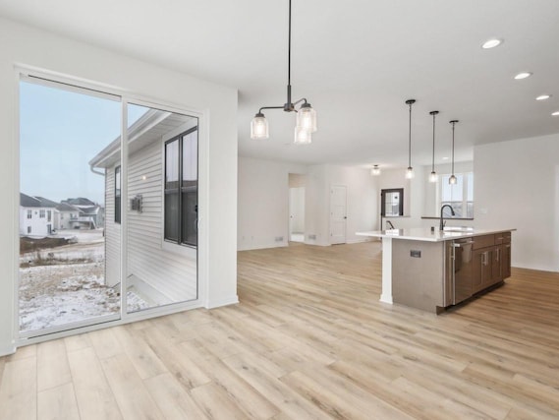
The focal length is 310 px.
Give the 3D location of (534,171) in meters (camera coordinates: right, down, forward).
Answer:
(5.11, -0.77, 6.42)

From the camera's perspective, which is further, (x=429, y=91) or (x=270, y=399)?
(x=429, y=91)

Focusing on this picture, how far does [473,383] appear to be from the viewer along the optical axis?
7.23ft

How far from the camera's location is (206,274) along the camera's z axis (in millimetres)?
3648

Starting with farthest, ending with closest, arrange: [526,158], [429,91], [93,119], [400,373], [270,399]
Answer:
[526,158] > [429,91] > [93,119] > [400,373] > [270,399]

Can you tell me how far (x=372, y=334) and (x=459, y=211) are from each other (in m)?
8.62

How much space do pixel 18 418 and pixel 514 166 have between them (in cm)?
838

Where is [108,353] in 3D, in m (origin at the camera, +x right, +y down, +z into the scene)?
(-1.41, 1.18, 2.48)

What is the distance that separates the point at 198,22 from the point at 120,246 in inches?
88.9

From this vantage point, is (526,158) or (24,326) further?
(526,158)

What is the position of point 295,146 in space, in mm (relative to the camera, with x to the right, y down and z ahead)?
(365, -1533, 7426)

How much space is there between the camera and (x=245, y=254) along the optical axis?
8.08m

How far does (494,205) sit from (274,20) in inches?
261

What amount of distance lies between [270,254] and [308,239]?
2.75 m

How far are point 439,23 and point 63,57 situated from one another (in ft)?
10.7

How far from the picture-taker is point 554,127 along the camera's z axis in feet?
18.8

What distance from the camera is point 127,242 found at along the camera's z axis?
316cm

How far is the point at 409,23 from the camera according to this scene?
8.37 feet

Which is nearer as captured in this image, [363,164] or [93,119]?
[93,119]

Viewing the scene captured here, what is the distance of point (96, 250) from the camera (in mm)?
3096

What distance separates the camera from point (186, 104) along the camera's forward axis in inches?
137

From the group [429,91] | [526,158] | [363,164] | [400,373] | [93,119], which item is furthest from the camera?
[363,164]

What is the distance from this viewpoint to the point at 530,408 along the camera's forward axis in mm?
1945
